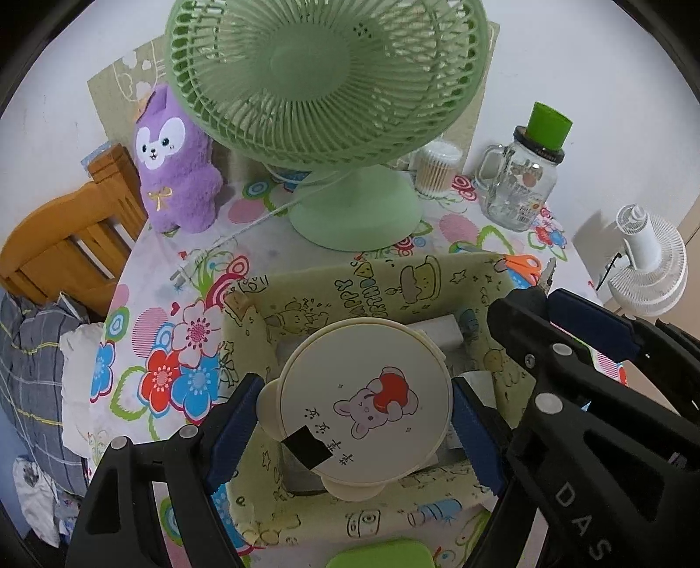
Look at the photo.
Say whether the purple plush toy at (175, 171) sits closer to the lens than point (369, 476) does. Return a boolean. False
